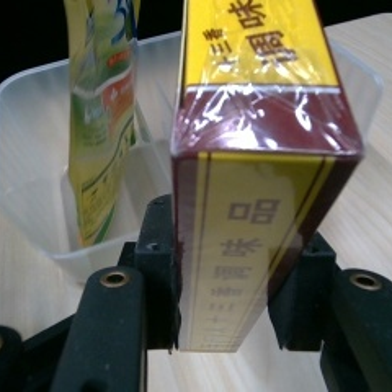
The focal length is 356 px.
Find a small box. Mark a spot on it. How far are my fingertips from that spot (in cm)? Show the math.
Where the fingertips would meet: pixel (211, 222), depth ≈ 11.2 cm
Small box: pixel (258, 174), depth ≈ 4.8 cm
Forward = object depth - fingertip depth = 4.8 - 11.2 = -6.4 cm
Right of the fingertips ≈ 0.1 cm
Down from the fingertips ≈ -1.1 cm
Distance = √(forward² + right² + down²) = √((-6.4)² + 0.1² + (-1.1)²) = 6.5 cm
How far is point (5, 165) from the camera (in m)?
0.210
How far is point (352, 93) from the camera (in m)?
0.242
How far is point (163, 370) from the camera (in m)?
0.206
